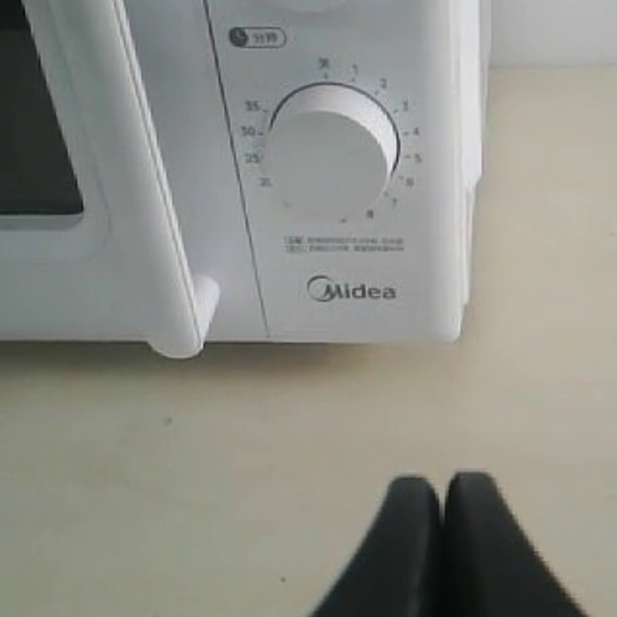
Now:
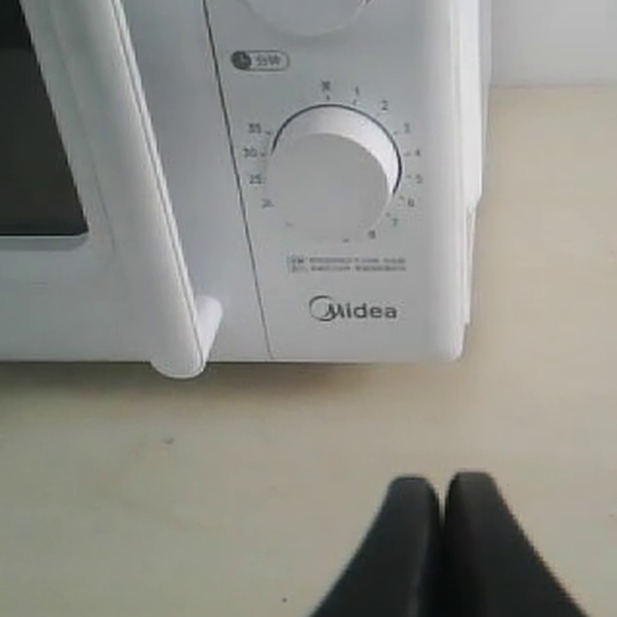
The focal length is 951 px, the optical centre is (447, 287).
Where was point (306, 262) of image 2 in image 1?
[304, 242]
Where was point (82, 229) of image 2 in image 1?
[78, 208]
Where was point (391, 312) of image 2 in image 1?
[390, 293]
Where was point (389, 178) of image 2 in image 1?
[388, 157]
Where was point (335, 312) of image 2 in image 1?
[333, 292]
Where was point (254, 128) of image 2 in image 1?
[251, 106]
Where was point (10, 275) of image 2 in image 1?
[6, 255]
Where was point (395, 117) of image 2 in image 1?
[394, 95]
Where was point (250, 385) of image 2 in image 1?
[248, 366]
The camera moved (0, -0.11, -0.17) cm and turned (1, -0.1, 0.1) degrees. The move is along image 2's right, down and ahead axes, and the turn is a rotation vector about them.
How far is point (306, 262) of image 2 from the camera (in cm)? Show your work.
In image 1: (304, 242)
Lens distortion: small
With the camera's turn undone = (304, 242) rotated by (-1, 0.1, -0.1) degrees = (306, 259)
Shift in y = 259 − 262 = -3 px, too small to triangulate
Depth by eye ≈ 36.4 cm
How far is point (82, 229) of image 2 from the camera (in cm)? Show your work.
In image 1: (78, 208)
Lens distortion: small
With the camera's turn undone = (78, 208) rotated by (-1, 0.1, -0.1) degrees = (80, 225)
Shift in y = 225 − 229 = -4 px, too small to triangulate
Depth by eye ≈ 34.9 cm
